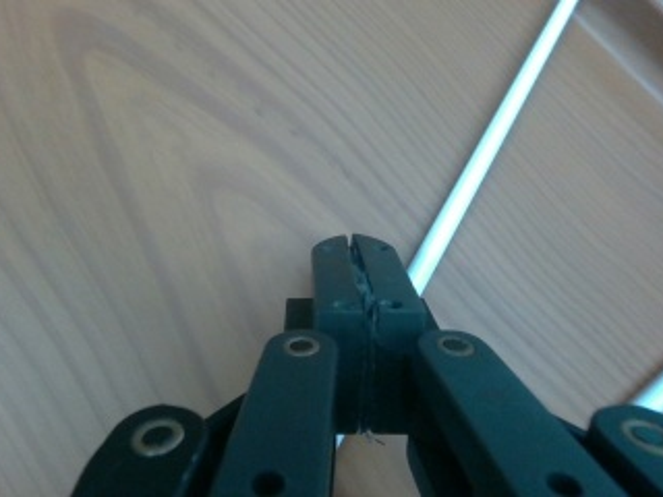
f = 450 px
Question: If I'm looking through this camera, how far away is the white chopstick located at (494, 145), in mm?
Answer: 124

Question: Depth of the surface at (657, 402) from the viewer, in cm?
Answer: 11.3

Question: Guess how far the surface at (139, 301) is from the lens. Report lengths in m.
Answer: 0.112

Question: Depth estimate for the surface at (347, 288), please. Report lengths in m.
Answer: 0.080

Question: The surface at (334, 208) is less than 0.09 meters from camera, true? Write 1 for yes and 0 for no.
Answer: 0

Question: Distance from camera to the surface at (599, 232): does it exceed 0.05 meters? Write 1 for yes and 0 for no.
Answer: 1

